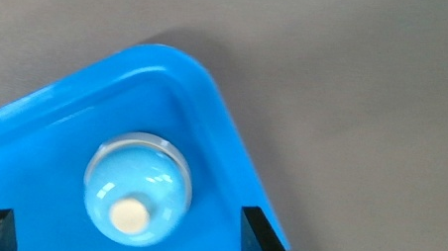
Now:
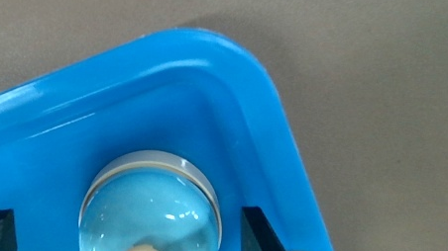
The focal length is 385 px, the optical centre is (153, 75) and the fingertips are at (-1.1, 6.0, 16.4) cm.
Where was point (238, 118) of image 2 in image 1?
[191, 106]
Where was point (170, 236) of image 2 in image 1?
[149, 192]
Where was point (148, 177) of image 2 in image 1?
[132, 151]
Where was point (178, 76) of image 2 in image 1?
[149, 77]
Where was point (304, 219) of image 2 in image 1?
[247, 185]
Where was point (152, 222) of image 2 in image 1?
[135, 183]
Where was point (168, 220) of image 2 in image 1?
[147, 181]
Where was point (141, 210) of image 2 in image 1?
[127, 175]
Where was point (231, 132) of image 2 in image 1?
[193, 117]
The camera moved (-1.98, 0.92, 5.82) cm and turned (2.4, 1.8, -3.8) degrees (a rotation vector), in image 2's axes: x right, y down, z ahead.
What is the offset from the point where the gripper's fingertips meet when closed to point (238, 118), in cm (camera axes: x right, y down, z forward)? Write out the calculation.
In image 1: (191, 106)
Lens distortion: small
Corrected for the turn = (191, 106) rotated by (-2.4, -1.8, 3.8) degrees = (176, 124)
Parallax in x = 176 − 238 = -62 px
Pixels from centre = 176 − 153 = 23 px
Depth = (focal length × move right − pixels from centre × move ahead) ÷ parallax = (385 × (-1.98) − 23 × 5.82) ÷ (-62) = (-762.3 − 133.86) ÷ (-62) = -896.16 ÷ (-62) = 14.5 cm
Right of the camera = (x − centre x) × depth ÷ focal length = (238 − 153) × 14.5 ÷ 385 = 3.2 cm
Down from the camera = (y − centre y) × depth ÷ focal length = (118 − 75) × 14.5 ÷ 385 = 1.6 cm
From the fingertips = (right, down, depth) − fingertips = (3.2, 1.6, 14.5) − (-1.1, 6.0, 16.4) = (4.3, -4.4, -1.9) cm
If I closed now, would that point be between the fingertips? no
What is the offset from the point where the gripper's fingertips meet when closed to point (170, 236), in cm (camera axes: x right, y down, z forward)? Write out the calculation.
In image 1: (149, 192)
Lens distortion: small
Corrected for the turn = (149, 192) rotated by (-2.4, -1.8, 3.8) degrees = (128, 209)
Parallax in x = 128 − 170 = -42 px
Pixels from centre = 128 − 153 = -25 px
Depth = (focal length × move right − pixels from centre × move ahead) ÷ parallax = (385 × (-1.98) − (-25) × 5.82) ÷ (-42) = (-762.3 − (-145.5)) ÷ (-42) = -616.8 ÷ (-42) = 14.7 cm
Right of the camera = (x − centre x) × depth ÷ focal length = (170 − 153) × 14.7 ÷ 385 = 0.6 cm
Down from the camera = (y − centre y) × depth ÷ focal length = (236 − 75) × 14.7 ÷ 385 = 6.1 cm
From the fingertips = (right, down, depth) − fingertips = (0.6, 6.1, 14.7) − (-1.1, 6.0, 16.4) = (1.7, 0.1, -1.7) cm
If I closed now, would that point be between the fingertips? yes
